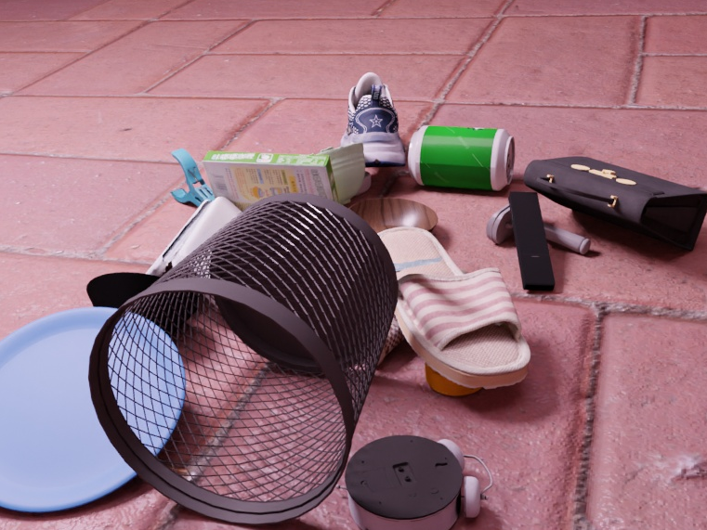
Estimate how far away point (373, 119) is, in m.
1.27
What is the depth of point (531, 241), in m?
1.01
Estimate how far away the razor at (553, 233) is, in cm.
106.3
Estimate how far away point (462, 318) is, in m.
0.85
